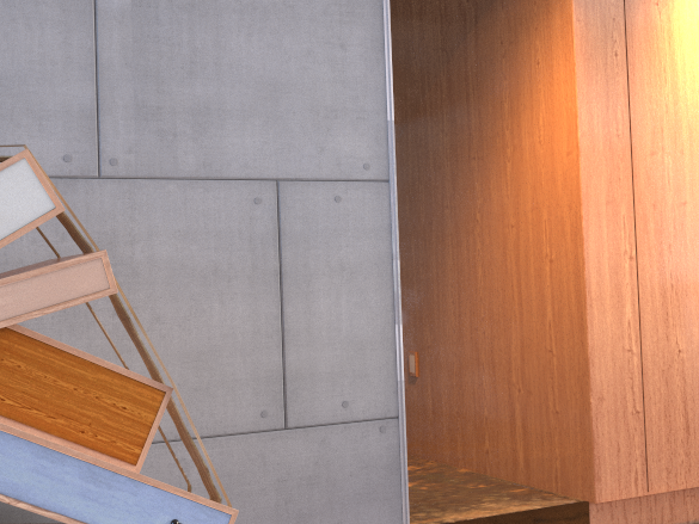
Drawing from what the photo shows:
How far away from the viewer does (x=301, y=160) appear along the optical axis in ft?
9.85

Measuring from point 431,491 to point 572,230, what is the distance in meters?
1.22

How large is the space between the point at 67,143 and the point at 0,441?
1.02m

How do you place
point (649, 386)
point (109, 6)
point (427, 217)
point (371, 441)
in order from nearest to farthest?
point (109, 6)
point (371, 441)
point (649, 386)
point (427, 217)

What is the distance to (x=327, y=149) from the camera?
3.04 meters

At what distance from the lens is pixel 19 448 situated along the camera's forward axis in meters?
1.92

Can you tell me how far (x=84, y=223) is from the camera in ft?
8.91

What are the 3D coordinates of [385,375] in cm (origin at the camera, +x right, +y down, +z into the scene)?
(10, 33, 310)

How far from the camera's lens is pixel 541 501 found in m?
4.10

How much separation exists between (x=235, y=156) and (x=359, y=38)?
0.54 metres

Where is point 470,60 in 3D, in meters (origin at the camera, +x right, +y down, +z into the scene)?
(0.54, -0.91, 4.72)

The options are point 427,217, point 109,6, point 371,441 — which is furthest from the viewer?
point 427,217

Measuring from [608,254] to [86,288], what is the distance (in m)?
2.65

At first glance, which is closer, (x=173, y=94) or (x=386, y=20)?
(x=173, y=94)

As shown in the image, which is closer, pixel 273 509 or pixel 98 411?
pixel 98 411

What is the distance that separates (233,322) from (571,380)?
176cm

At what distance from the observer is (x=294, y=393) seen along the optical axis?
297 centimetres

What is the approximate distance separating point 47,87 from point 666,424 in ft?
9.09

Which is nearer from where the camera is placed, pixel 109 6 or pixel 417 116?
pixel 109 6

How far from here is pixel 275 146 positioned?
9.73 feet

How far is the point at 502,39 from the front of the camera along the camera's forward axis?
450 centimetres

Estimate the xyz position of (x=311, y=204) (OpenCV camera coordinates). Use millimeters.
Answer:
(-109, -164, 3012)

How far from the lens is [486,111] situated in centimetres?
462
